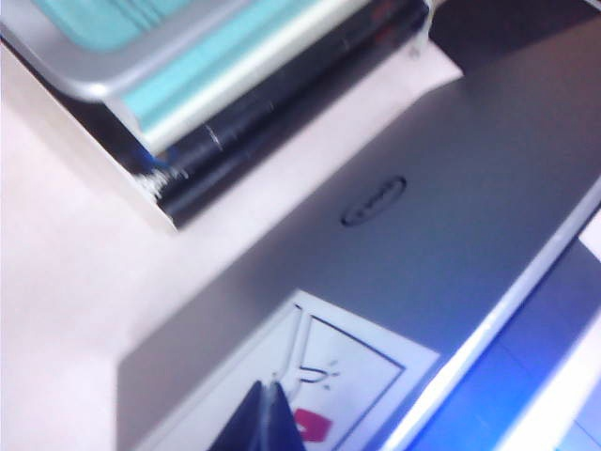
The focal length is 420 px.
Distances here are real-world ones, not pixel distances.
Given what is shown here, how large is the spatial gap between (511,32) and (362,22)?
0.177m

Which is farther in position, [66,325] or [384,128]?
[384,128]

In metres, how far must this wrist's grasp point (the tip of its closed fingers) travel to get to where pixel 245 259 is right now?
0.207

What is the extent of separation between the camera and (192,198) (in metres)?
0.295

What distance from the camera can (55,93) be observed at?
26.8 centimetres

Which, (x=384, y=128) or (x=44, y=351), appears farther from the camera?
(x=384, y=128)

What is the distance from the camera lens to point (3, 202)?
0.959 feet

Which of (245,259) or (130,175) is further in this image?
(245,259)

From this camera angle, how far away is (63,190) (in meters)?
0.302

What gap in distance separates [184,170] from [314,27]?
141mm

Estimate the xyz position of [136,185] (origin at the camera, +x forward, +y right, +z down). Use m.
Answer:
(0.269, -0.108, -0.026)

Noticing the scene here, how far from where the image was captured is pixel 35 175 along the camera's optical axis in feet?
0.987

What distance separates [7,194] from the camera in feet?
0.966

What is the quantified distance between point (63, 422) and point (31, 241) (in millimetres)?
120

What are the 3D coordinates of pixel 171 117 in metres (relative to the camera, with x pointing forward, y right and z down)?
(0.264, -0.084, -0.067)

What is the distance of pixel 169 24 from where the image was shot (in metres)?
0.236

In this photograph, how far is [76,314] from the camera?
0.285 meters

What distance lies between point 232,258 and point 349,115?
157 millimetres

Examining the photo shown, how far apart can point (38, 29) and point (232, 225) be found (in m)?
0.164

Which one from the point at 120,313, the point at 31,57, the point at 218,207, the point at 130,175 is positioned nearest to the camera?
the point at 31,57

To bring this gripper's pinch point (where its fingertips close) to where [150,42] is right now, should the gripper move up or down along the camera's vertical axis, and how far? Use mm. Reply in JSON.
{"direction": "up", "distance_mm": 137}

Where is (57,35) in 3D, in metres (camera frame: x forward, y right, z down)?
(0.224, -0.131, -0.100)

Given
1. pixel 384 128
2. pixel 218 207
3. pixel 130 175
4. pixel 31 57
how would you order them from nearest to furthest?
pixel 31 57 < pixel 130 175 < pixel 218 207 < pixel 384 128

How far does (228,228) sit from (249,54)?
0.123 metres

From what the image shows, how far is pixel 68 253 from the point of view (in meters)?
0.293

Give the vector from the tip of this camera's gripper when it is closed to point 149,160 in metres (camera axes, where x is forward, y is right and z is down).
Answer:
(0.176, -0.091, -0.080)

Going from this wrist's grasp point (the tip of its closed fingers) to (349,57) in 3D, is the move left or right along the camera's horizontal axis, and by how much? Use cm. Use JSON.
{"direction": "right", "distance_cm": 4.2}
